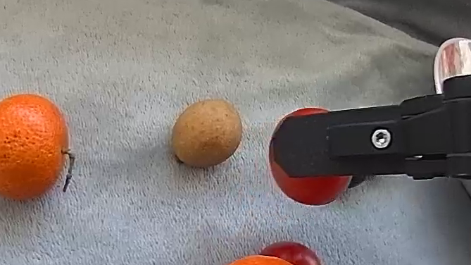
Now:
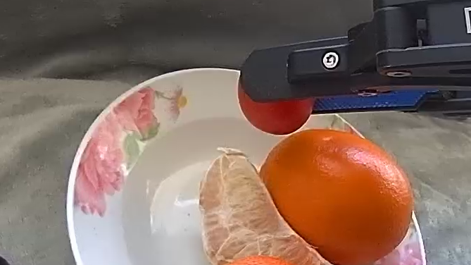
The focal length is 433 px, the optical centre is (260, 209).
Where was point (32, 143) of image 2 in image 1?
[371, 56]
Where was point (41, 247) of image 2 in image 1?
hidden
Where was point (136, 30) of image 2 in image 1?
out of view
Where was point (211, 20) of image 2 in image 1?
[465, 6]
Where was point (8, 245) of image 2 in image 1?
hidden
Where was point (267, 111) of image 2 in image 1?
moved
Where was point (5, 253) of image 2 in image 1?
hidden
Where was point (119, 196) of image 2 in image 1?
hidden
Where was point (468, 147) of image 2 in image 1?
out of view
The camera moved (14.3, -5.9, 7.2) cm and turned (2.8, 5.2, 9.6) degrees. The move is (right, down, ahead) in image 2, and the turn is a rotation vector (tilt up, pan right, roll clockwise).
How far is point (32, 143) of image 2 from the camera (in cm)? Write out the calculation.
Same point in image 1: (371, 56)
Lens distortion: too large to triangulate
Estimated depth ≈ 19.0 cm
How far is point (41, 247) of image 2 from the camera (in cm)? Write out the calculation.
Same point in image 1: hidden, so can't triangulate
Estimated depth ≈ 17.3 cm
